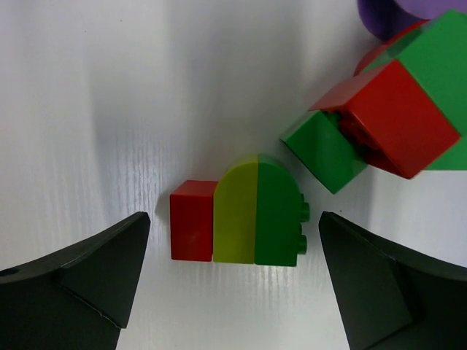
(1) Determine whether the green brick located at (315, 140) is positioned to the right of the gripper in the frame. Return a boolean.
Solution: true
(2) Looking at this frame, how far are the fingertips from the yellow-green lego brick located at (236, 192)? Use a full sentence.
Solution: The Euclidean distance from the gripper fingertips to the yellow-green lego brick located at (236, 192) is 2.9 cm.
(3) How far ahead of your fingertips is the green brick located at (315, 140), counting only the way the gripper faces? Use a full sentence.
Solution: Ignoring sideways offset, the green brick located at (315, 140) is ahead of the fingertips along the approach axis by 0.7 cm.
